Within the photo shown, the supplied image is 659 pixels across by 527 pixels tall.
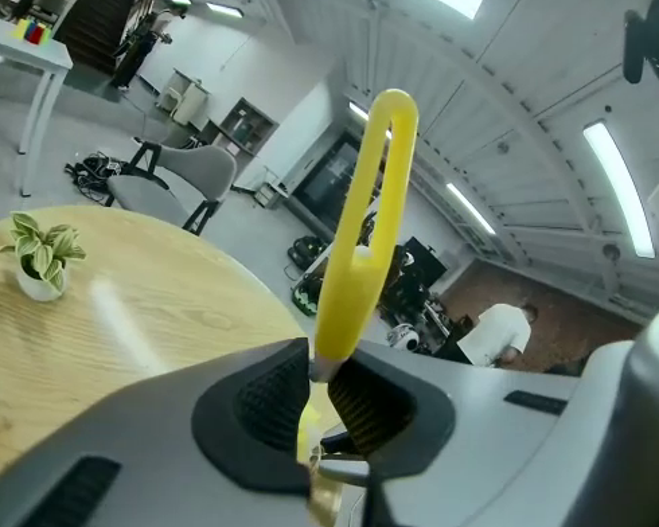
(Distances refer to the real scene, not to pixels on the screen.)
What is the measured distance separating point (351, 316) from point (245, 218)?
9.424 feet

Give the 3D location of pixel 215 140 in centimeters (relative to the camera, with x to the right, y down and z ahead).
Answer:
(-177.5, -192.0, 254.8)

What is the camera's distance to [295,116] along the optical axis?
2.699 m

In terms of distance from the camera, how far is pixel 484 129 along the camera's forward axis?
181.3cm

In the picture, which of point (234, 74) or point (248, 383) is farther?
point (234, 74)

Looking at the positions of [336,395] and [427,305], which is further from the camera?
[427,305]

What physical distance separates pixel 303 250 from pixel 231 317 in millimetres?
2291

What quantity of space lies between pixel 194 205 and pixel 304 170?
10.696 ft

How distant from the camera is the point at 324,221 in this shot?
15.727 feet

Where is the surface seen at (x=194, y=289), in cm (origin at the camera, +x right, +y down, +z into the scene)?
(-22.8, 4.9, 30.4)

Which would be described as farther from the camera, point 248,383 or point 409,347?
point 409,347

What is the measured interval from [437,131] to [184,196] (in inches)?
140.11

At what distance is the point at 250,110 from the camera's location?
2.504m

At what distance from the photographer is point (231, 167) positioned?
95.7cm

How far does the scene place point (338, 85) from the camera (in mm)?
2791

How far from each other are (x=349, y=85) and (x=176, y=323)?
14.148 feet

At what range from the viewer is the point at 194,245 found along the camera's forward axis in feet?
1.239

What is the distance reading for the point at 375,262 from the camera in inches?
2.57

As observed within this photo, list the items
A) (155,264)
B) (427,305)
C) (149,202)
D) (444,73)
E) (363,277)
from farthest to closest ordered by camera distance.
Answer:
1. (427,305)
2. (444,73)
3. (149,202)
4. (155,264)
5. (363,277)

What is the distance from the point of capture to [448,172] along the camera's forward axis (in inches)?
122.97

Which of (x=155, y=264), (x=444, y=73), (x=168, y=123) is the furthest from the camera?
(x=168, y=123)

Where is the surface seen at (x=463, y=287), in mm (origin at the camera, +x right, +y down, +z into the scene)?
(3173, 609, 4439)

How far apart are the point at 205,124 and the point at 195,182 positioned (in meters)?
2.849
